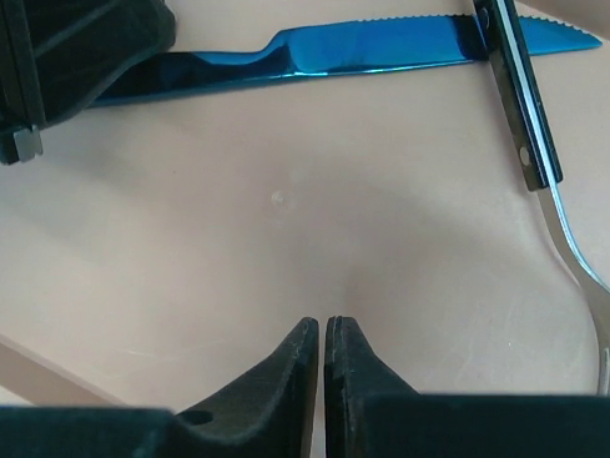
Q1. Is the shiny blue knife less than 50 mm from where the fingers end? (Y/N)
A1. N.

